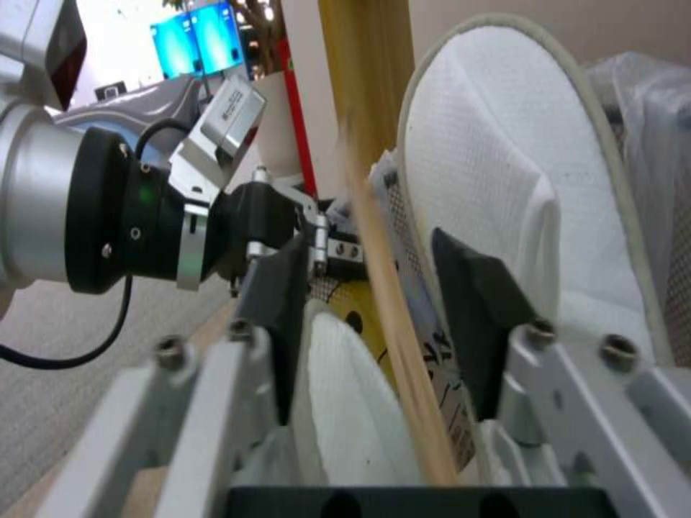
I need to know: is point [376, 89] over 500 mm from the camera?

yes

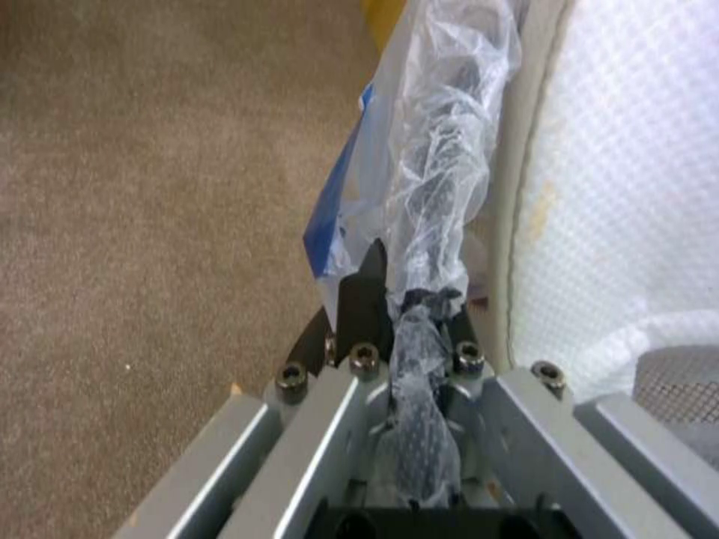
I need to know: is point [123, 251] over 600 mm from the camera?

no

